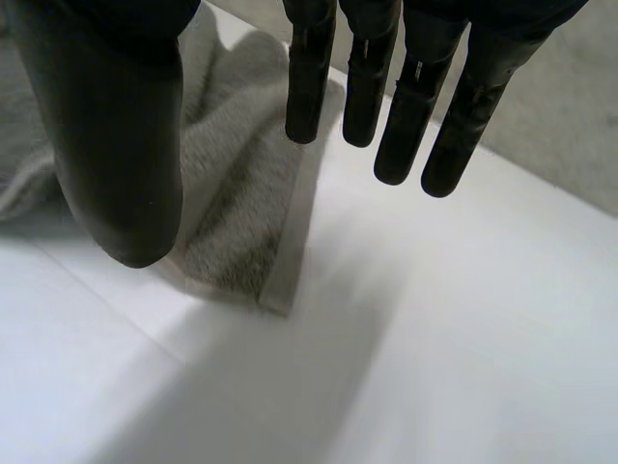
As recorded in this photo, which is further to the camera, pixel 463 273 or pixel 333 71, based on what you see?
pixel 333 71

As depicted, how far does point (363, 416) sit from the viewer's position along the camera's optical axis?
26.6 cm

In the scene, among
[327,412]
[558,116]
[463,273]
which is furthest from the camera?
[558,116]

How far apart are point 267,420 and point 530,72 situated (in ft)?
1.77

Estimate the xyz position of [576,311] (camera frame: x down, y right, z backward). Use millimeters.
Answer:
(83, 271, -376)

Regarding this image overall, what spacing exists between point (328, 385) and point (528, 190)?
0.40 m

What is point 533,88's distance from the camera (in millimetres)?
517

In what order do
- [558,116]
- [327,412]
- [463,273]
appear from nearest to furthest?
[327,412]
[463,273]
[558,116]

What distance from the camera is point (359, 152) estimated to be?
1.412ft

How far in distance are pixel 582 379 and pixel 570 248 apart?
0.560 feet

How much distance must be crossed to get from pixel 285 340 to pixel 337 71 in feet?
1.61

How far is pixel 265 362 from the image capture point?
0.886ft

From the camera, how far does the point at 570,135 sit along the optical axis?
1.706ft

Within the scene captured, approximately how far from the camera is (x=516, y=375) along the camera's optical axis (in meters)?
0.31

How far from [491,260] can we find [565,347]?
0.326 feet

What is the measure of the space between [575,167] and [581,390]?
13.48 inches

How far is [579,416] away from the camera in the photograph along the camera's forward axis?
0.30 metres

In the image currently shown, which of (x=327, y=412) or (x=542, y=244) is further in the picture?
(x=542, y=244)

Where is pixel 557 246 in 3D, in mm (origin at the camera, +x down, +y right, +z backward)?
(20, 290, -435)

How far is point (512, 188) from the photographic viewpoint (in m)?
0.49

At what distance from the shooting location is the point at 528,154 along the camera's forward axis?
554 mm

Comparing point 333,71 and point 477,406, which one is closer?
point 477,406

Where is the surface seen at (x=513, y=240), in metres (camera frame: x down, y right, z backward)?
(0.012, 0.227, -0.414)
